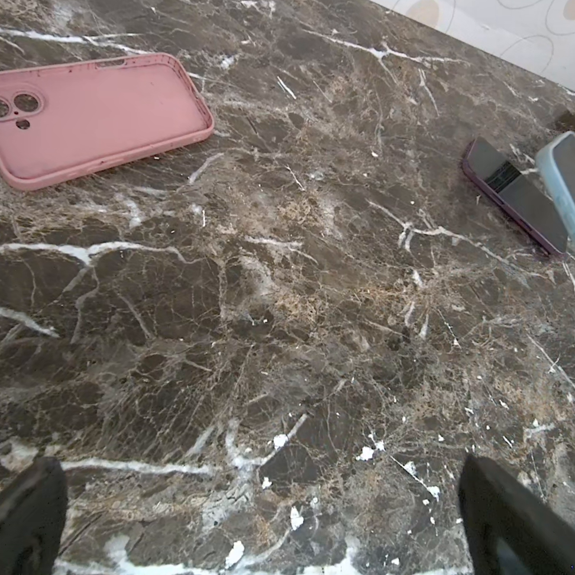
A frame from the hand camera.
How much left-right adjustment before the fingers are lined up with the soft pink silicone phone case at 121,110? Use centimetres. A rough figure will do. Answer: It's 10 centimetres left.
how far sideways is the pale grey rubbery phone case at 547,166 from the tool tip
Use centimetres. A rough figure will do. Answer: Looks like 20 centimetres right.
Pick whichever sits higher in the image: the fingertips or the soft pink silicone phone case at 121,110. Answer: The soft pink silicone phone case at 121,110 is higher in the image.
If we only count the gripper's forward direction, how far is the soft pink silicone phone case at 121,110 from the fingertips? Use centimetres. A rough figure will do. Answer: Estimated 24 centimetres.
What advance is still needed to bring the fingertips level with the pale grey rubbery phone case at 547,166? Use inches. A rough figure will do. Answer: Still 8 inches.
